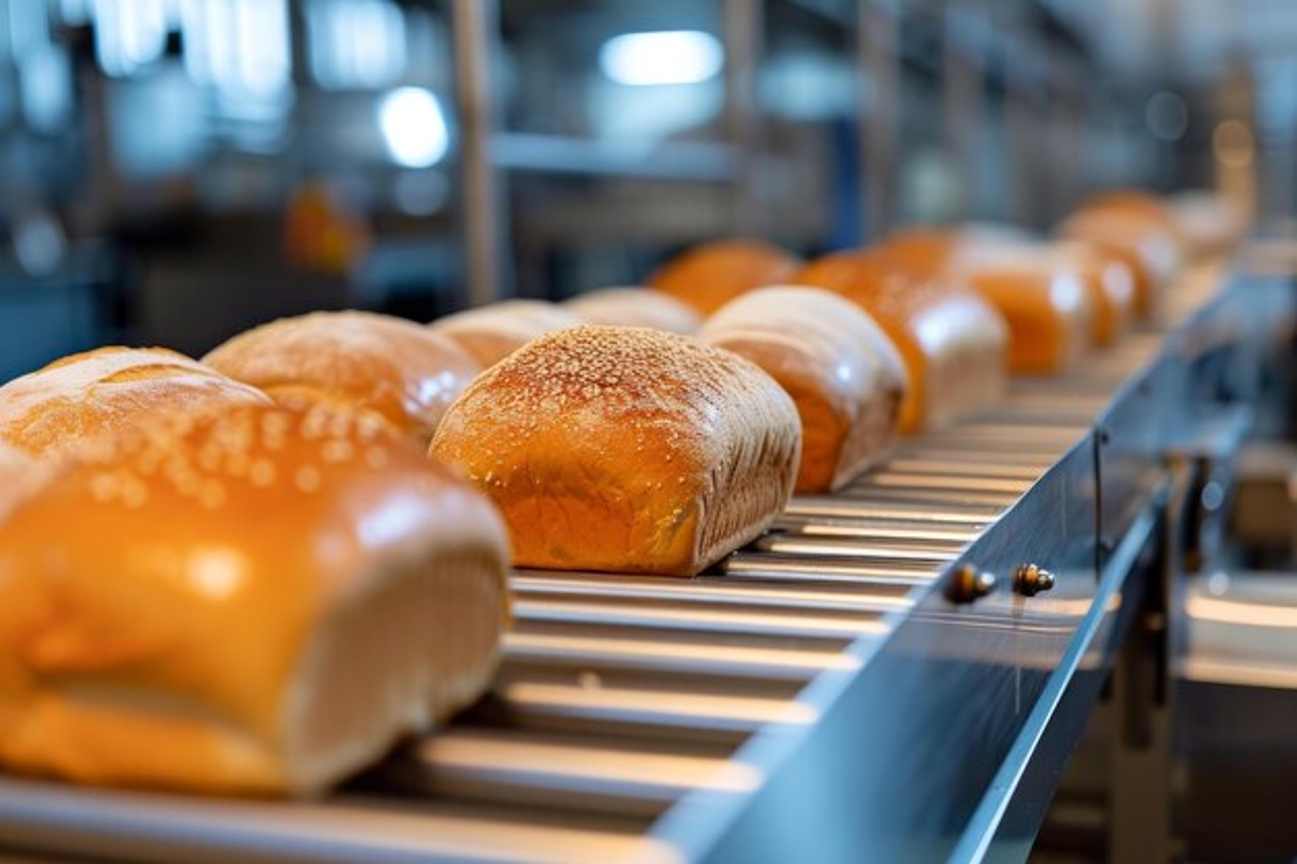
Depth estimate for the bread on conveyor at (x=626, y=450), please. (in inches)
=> It's roughly 45 inches from the lens.
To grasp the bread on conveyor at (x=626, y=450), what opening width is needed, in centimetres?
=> 12 centimetres, roughly.
